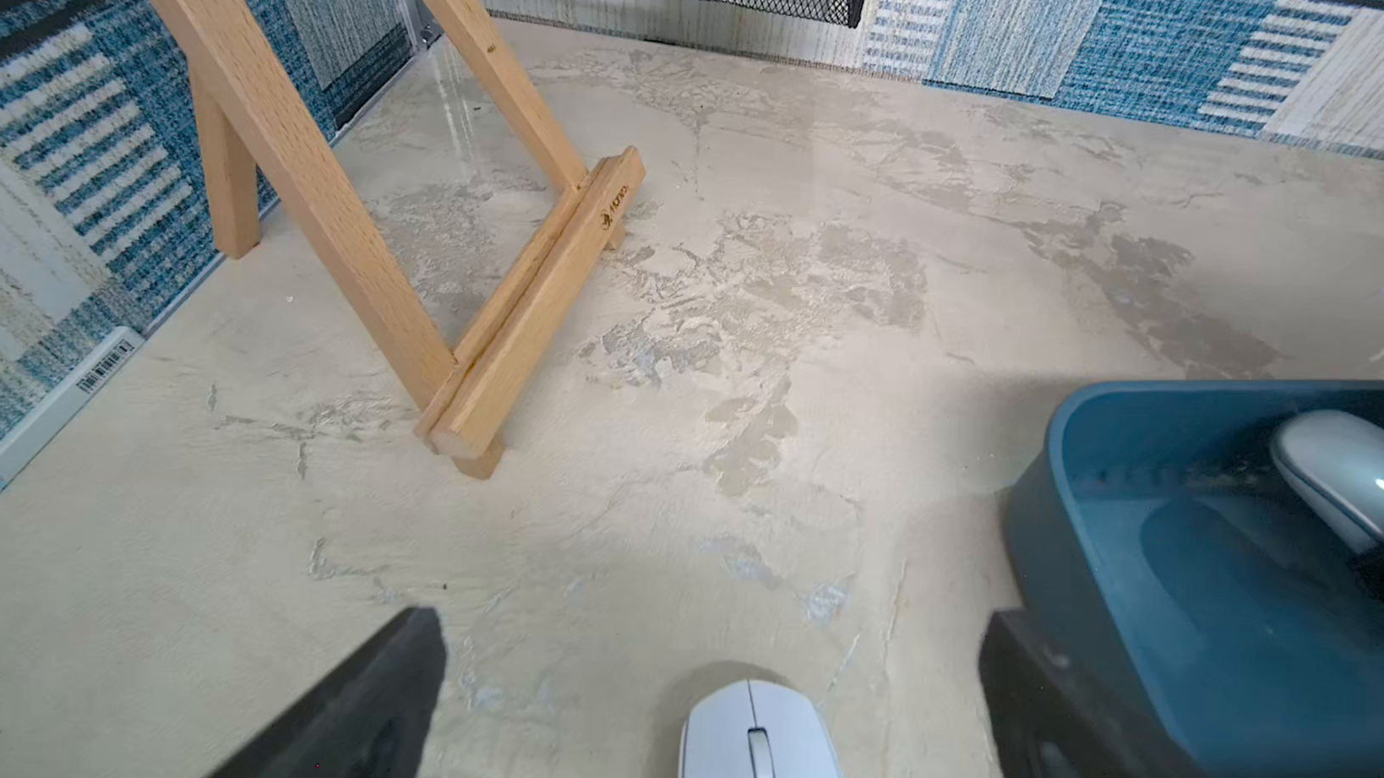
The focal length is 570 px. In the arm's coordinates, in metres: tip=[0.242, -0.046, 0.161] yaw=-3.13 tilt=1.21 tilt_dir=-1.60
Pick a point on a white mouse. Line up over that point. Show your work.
White mouse: at (759, 774)
Where the gripper would land: (677, 752)
Error right in the picture ≈ 0.026 m
Error up in the picture ≈ -0.006 m
Picture right, in the arm's axes = (cos(yaw), sin(yaw)) = (cos(-3.13), sin(-3.13)) = (-1.000, -0.012)
Picture up, in the arm's axes = (-sin(yaw), cos(yaw)) = (0.012, -1.000)
Move = error right × picture right + error up × picture up = 0.026 × (-1.000, -0.012) + (-0.006) × (0.012, -1.000) = (-0.026, 0.006) m
Target = tip + move = (0.242, -0.046) + (-0.026, 0.006) = (0.216, -0.040) m
Length of the move = √((-0.026)² + 0.006²) = 0.027 m
Lined up already (within 0.02 m)? 0.027 ≥ 0.02, so no
